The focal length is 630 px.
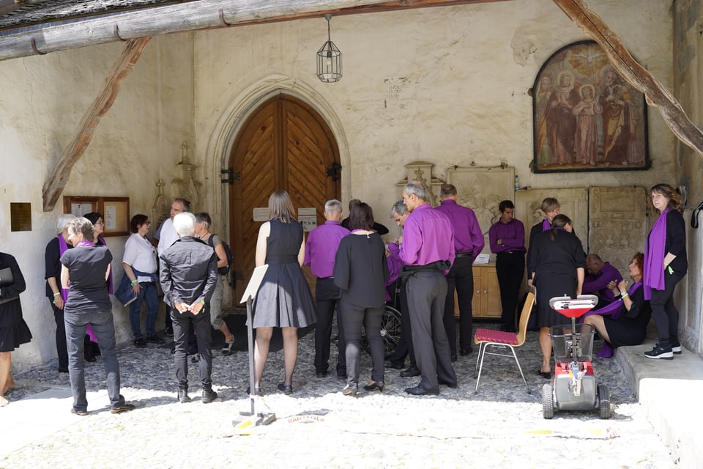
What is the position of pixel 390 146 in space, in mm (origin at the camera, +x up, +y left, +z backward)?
(1260, -559, -9016)

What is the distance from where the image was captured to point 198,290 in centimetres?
499

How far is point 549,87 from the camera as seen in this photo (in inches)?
332

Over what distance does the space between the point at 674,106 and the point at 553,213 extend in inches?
51.6

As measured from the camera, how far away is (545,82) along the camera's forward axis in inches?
332

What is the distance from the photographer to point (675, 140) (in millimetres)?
7961

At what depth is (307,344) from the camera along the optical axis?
293 inches

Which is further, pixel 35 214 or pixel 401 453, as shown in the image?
pixel 35 214

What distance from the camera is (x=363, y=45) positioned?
9.07 metres

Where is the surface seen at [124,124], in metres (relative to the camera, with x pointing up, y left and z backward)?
(1.36, 2.80, -7.80)

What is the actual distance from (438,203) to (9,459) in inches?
244

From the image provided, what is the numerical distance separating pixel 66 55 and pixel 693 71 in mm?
6652

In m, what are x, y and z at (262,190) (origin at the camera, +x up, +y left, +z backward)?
(0.69, 1.39, -9.84)

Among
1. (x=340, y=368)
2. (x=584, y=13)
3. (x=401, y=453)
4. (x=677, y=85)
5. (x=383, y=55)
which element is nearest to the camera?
(x=401, y=453)

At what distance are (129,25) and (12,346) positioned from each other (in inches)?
110

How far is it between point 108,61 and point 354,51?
3413 millimetres

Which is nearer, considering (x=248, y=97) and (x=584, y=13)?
(x=584, y=13)

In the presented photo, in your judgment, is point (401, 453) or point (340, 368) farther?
point (340, 368)

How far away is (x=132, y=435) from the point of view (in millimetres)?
4426

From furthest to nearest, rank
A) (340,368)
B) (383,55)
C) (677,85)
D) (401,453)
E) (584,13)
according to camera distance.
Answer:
(383,55) → (677,85) → (340,368) → (584,13) → (401,453)

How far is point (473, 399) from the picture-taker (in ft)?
16.8

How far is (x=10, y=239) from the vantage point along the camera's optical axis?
19.8 feet

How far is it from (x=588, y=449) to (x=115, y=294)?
17.9 feet
